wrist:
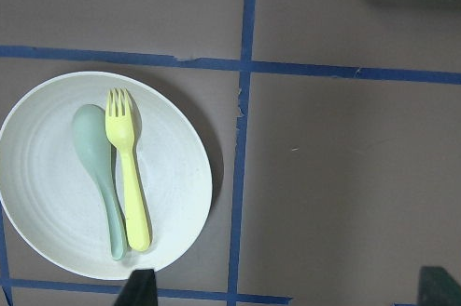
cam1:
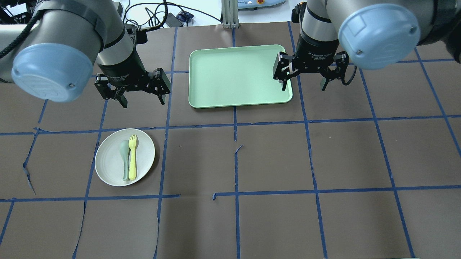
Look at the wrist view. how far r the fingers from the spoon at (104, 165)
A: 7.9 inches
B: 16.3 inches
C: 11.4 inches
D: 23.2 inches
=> C
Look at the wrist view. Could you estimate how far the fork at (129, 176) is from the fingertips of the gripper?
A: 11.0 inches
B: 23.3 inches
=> A
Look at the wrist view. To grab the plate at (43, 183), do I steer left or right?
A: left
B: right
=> A
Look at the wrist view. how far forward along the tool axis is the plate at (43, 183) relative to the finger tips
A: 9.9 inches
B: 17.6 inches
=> A
